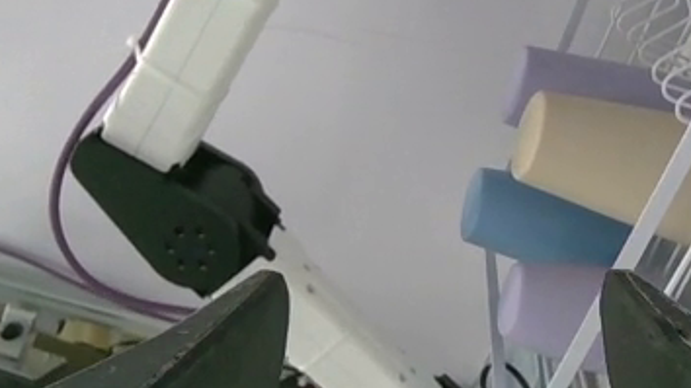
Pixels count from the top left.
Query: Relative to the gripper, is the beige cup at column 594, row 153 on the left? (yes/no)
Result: no
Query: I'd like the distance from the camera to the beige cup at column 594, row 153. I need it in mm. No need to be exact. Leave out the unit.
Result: 473
